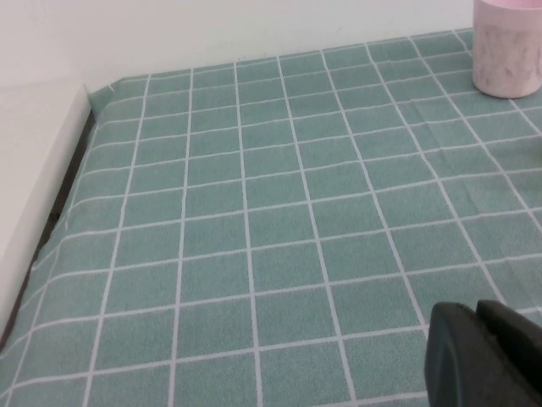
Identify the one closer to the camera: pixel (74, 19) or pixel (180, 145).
It looks like pixel (180, 145) is nearer.
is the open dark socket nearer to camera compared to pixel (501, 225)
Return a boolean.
I can't see the open dark socket here.
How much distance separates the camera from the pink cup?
The camera is 44.3 cm from the pink cup.
